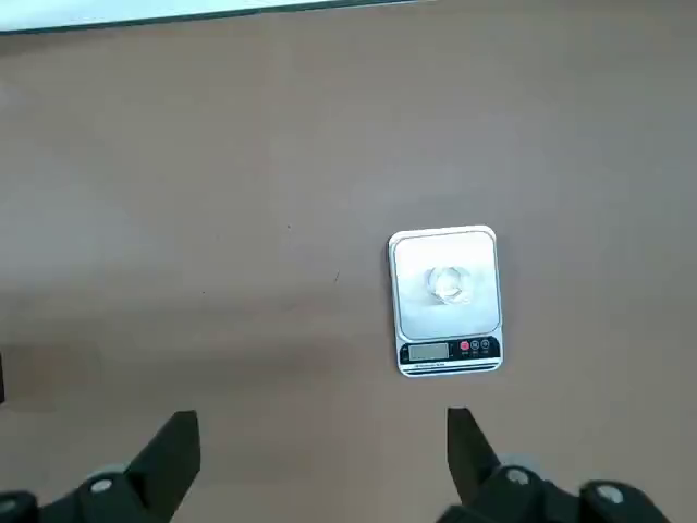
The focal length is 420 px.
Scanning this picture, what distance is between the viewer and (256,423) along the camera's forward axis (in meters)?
0.61

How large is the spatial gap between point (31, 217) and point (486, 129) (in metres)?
0.67

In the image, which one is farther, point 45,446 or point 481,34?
point 45,446

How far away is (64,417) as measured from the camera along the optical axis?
618 mm

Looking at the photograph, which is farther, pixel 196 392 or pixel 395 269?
pixel 196 392

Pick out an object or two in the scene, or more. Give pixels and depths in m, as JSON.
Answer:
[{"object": "cup", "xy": [447, 282], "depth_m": 0.569}]

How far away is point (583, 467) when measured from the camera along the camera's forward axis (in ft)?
1.98

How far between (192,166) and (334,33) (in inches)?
10.81

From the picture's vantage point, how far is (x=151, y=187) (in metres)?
0.60

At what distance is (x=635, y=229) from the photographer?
0.59m

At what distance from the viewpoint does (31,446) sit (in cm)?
62.1

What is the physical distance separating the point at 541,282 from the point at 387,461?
13.39 inches

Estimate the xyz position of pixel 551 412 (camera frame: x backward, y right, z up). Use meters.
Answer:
(-0.603, 0.290, -0.215)

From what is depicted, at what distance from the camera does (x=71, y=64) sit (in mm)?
596

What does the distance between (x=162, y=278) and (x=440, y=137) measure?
0.44m

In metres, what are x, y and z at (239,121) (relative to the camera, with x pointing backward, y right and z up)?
(-0.595, -0.157, 0.201)

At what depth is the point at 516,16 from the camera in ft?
1.91
